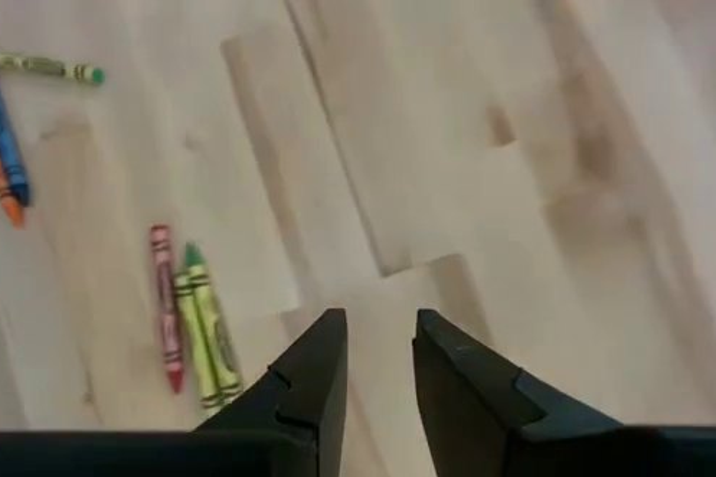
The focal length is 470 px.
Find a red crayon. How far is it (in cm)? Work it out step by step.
Position in the image: (160, 235)
Edges: (158, 225), (176, 392)
Apparent span = sqrt((176 - 158)**2 + (392 - 225)**2) = 168 px
Real span ~ 9.2 cm
Distance = focal length * real span / apparent span = 470 * 9.2 / 168 = 25.7 cm
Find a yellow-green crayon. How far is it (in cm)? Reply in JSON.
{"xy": [6, 59], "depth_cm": 27.6}
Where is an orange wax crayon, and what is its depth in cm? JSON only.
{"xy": [12, 208], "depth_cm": 27.1}
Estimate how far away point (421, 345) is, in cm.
9.7
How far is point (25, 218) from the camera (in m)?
0.28
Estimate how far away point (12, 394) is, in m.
0.27
